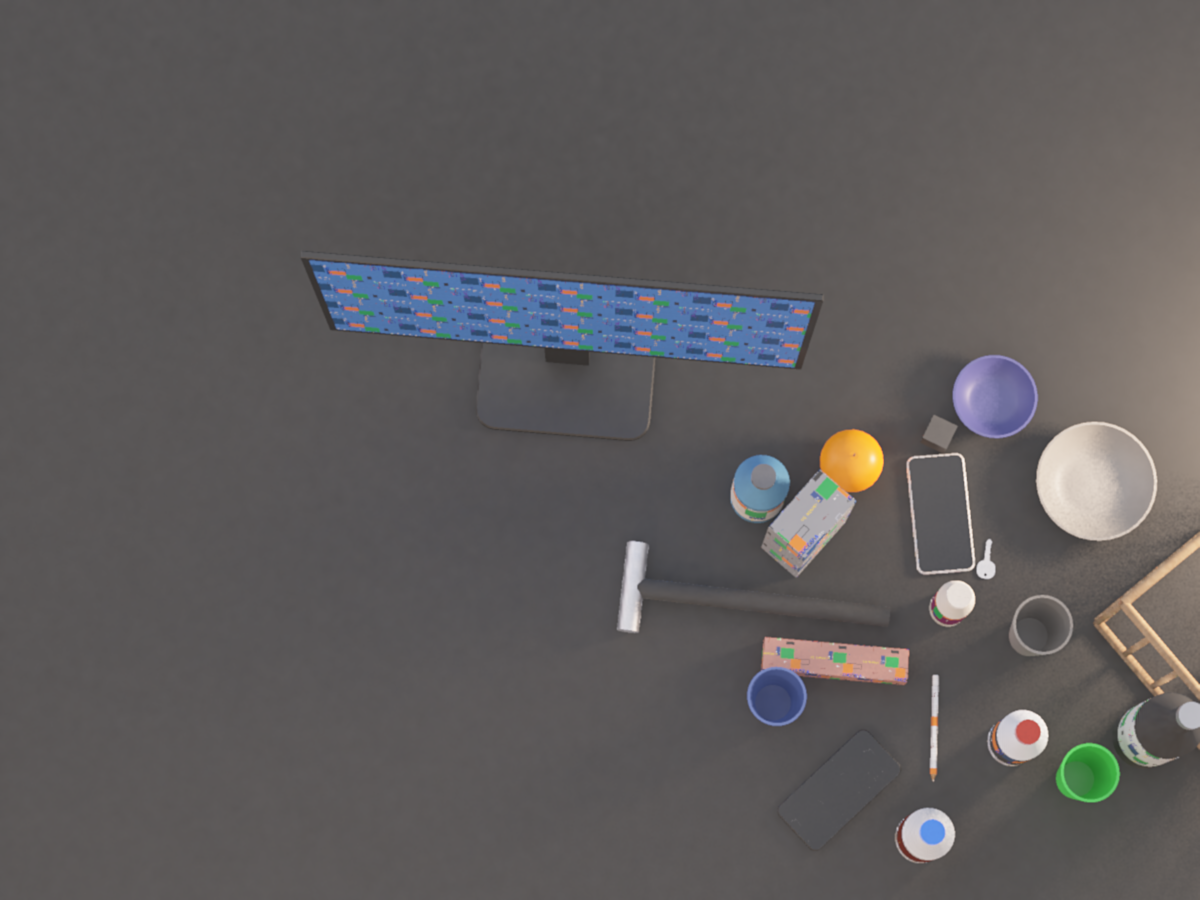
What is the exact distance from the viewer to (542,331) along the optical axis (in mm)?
3425

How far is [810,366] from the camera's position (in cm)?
364.8

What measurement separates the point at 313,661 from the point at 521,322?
0.525 metres

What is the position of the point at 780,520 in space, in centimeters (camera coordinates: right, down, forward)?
(21.5, 8.4, 344.6)

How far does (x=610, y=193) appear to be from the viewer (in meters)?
3.690

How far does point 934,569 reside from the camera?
3593mm

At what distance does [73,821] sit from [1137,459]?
139.1 centimetres

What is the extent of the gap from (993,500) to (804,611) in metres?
0.281

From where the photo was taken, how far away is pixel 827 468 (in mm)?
3570

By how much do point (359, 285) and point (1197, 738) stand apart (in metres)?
1.104

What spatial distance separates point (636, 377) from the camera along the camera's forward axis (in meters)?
3.636

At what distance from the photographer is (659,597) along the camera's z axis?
3574 millimetres

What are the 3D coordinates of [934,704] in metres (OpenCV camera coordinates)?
(0.413, 0.314, 3.563)

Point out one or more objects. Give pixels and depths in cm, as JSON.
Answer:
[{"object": "key", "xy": [986, 564], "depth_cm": 359.9}, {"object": "bottle", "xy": [759, 488], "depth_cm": 347.8}]

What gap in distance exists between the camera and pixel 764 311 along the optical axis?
3229 millimetres
